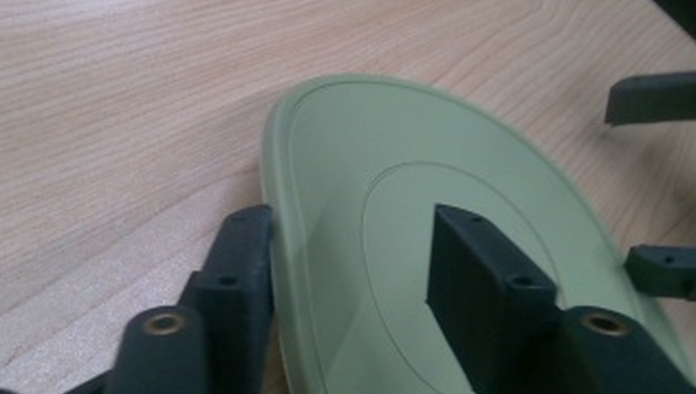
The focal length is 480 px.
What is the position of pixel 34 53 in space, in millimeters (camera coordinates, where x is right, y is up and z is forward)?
(-100, 46, 144)

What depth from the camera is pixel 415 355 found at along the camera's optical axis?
0.410 feet

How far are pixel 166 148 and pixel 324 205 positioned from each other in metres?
0.057

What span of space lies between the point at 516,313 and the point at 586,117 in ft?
0.775

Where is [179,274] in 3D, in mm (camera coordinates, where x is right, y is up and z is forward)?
(-48, -22, 132)

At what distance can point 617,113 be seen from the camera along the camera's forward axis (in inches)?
10.10

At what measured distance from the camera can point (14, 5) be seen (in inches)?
5.85

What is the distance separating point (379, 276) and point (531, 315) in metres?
0.066

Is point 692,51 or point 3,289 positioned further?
point 692,51

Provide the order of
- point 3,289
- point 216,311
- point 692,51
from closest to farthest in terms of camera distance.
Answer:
point 216,311 < point 3,289 < point 692,51

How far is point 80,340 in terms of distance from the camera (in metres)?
0.112

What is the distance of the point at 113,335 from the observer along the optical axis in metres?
0.116

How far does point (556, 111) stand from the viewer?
0.871 feet

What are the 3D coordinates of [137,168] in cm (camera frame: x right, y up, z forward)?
(-6.5, 0.9, 14.1)

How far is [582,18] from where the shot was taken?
334 mm

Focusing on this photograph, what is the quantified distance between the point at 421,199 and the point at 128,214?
9.6 cm

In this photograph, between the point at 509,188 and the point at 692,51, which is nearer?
the point at 509,188

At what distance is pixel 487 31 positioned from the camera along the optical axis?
0.274 meters

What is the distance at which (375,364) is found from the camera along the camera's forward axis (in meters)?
0.114

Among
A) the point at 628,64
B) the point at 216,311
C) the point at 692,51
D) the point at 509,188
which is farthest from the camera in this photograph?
the point at 692,51

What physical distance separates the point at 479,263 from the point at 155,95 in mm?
124

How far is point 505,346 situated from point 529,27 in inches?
10.58

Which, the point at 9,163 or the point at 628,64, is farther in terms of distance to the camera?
the point at 628,64
